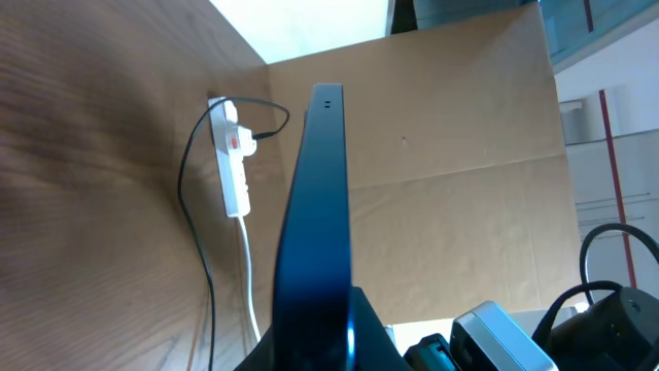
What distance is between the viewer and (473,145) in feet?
2.907

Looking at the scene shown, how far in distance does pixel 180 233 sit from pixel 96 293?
14.8 cm

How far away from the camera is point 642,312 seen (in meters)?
0.195

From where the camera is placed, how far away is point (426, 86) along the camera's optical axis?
898mm

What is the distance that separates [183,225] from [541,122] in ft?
2.856

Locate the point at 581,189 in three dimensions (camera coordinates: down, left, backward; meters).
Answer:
(0.027, -2.052, -2.731)

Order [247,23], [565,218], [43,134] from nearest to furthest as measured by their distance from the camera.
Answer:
[43,134] < [247,23] < [565,218]

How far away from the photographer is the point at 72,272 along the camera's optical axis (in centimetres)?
27.1

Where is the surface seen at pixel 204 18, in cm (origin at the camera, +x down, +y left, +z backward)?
(-31.2, 23.8, -61.7)

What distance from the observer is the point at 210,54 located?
0.622 metres

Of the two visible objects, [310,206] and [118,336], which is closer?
[310,206]

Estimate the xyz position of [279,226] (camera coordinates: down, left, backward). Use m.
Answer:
(0.106, 0.139, -0.884)

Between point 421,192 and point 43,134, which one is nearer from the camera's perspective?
point 43,134

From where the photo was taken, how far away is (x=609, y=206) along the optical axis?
2.700 metres

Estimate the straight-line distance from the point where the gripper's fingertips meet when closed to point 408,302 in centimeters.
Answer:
92.5

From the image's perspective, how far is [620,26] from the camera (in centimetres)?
158.1

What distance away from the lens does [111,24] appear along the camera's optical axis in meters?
0.366

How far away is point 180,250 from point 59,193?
178 millimetres

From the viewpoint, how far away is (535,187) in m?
0.867

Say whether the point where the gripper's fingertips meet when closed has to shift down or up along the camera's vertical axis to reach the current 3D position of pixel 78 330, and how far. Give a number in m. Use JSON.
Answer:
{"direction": "down", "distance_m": 0.084}

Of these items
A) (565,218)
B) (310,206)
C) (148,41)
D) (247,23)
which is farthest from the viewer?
(565,218)

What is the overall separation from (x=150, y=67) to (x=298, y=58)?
606 millimetres

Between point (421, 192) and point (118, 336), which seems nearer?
point (118, 336)

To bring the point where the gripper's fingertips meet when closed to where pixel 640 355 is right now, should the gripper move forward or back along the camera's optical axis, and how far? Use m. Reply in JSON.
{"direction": "forward", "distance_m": 0.084}

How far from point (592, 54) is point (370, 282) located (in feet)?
6.061

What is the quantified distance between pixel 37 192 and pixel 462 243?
0.885m

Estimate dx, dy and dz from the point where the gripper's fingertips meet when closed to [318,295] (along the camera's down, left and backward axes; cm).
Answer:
(-1.4, 0.1, 3.6)
